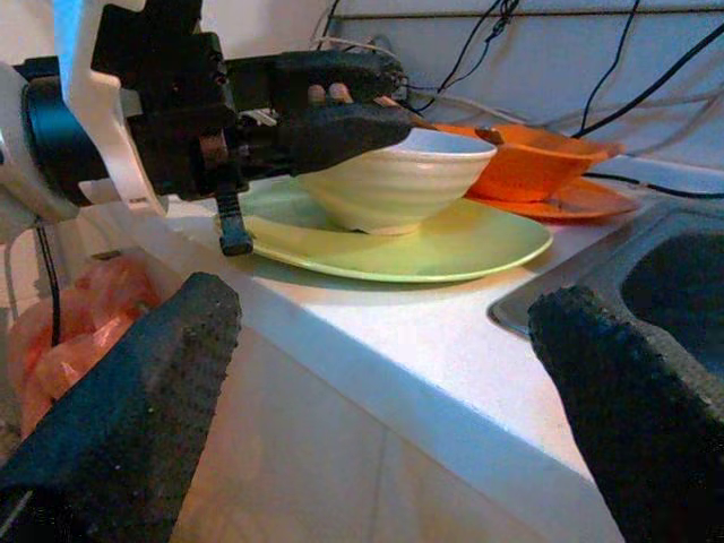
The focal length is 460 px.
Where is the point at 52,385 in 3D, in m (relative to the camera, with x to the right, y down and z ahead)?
(-0.261, 0.099, 0.379)

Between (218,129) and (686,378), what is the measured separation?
6.45 inches

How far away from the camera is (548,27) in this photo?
577 mm

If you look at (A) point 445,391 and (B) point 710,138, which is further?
(B) point 710,138

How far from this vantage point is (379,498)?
23.8 cm

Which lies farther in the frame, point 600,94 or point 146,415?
point 600,94

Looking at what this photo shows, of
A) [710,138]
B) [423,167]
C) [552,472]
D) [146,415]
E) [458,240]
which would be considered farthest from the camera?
[710,138]

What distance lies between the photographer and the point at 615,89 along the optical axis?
21.18 inches

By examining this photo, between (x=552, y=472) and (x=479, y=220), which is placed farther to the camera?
(x=479, y=220)

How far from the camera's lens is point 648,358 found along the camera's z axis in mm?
67

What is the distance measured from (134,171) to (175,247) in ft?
0.582

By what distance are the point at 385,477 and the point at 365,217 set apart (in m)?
0.153

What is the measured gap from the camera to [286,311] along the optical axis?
0.776ft

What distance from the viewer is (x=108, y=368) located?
0.064 m

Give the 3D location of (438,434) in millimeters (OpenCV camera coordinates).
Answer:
(30, 67, 181)

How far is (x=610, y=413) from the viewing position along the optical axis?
73mm

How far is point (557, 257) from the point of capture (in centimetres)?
31.7

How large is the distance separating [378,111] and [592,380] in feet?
0.489

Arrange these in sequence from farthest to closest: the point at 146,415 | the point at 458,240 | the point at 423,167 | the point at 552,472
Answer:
1. the point at 458,240
2. the point at 423,167
3. the point at 552,472
4. the point at 146,415

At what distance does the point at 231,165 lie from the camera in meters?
0.188

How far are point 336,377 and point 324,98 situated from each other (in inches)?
5.24

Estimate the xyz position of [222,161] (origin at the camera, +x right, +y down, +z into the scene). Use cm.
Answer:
(-5.7, -4.3, 18.5)

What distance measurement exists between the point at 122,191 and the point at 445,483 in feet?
0.549
